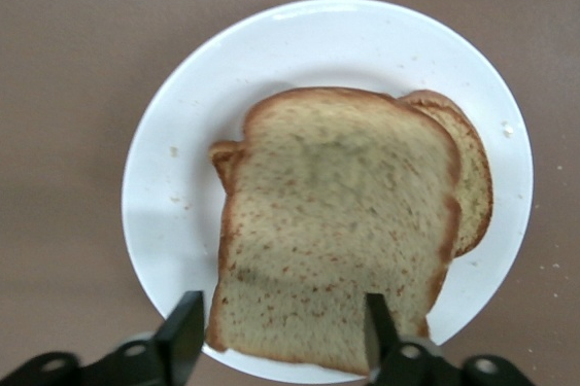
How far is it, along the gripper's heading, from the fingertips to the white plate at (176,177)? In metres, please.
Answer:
approx. 0.050 m
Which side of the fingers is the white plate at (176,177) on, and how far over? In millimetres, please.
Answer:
60 mm to the left
